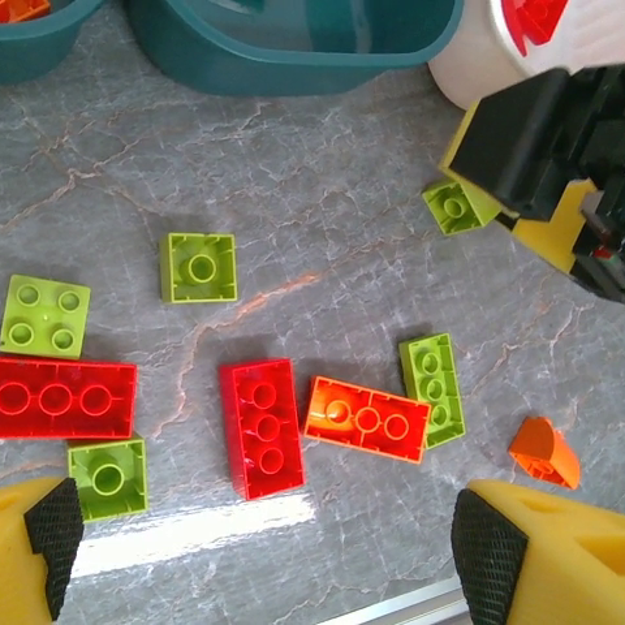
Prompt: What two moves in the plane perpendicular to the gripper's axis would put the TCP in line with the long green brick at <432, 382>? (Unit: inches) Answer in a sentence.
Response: The alignment correction needed for the long green brick at <432, 382> in the tool frame is 3.9 in to the right and 3.9 in down.

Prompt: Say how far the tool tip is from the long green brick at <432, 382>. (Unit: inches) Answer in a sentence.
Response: That's about 9.4 in.

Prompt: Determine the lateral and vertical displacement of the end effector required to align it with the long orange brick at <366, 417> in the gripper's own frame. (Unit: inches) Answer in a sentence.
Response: Move 2.1 in to the right and 3.8 in down.

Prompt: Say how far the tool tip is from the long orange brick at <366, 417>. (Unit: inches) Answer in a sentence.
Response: That's about 7.4 in.

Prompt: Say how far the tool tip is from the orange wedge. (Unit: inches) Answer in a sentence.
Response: That's about 11.7 in.

